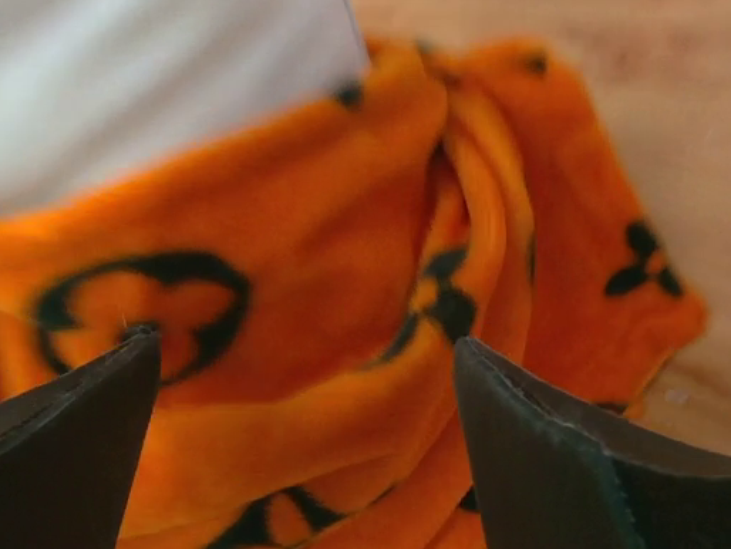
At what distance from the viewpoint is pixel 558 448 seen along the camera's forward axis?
84 mm

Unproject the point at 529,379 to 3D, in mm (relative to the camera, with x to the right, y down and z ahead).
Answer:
(33, 21, 113)

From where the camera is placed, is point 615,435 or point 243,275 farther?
point 243,275

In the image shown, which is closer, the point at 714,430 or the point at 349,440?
the point at 349,440

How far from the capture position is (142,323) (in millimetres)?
151

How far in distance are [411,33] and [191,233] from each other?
0.525 meters

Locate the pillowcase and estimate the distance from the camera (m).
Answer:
(306, 283), 0.172 m

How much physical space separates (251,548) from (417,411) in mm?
72

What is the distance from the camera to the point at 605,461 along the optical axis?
0.071 meters

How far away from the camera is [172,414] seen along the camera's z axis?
154 millimetres

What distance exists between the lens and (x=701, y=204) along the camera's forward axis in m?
0.339

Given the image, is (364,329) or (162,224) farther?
(364,329)

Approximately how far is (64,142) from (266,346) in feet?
0.272

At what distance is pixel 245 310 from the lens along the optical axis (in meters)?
0.164

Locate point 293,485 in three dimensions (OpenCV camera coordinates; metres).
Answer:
(-0.022, 0.066, 0.170)

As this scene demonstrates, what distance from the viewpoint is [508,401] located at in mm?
106

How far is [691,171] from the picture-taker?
352 millimetres

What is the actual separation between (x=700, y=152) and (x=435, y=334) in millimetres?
279

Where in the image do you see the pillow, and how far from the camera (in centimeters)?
(93, 56), 15.1 centimeters
